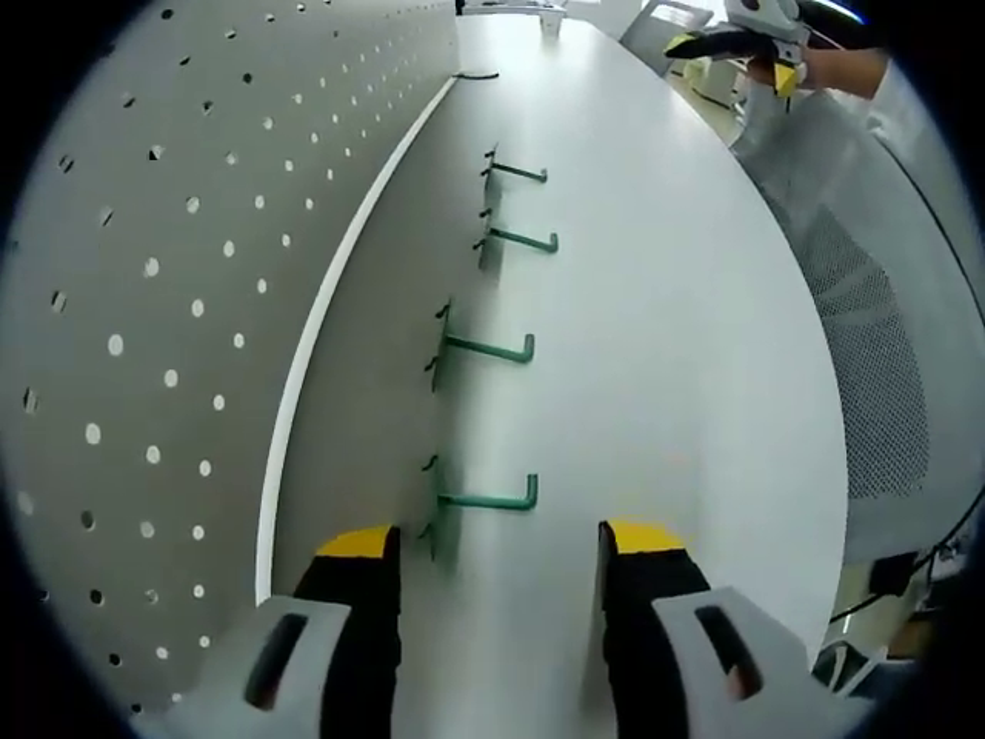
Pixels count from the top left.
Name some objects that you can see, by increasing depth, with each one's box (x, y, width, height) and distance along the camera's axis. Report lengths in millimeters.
1. green metal hook: [439, 474, 100, 37], 125 mm
2. green metal hook: [445, 334, 91, 29], 148 mm

